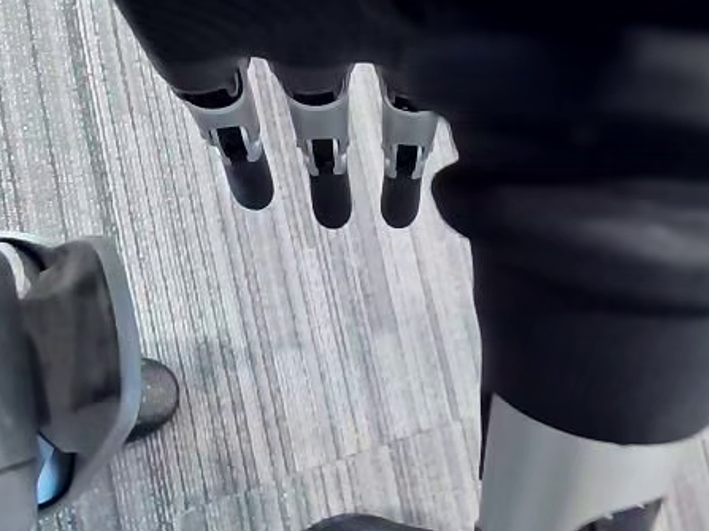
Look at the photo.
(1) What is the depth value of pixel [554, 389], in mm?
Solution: Looks like 57 millimeters.
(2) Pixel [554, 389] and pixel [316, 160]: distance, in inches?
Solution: About 4.7 inches, straight-line.
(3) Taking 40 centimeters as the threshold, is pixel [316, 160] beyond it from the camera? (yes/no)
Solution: No
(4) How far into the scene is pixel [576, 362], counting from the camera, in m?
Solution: Roughly 0.054 meters.
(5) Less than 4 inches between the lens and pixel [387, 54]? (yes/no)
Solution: Yes
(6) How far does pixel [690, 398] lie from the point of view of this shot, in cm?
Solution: It's 5.3 centimeters away.
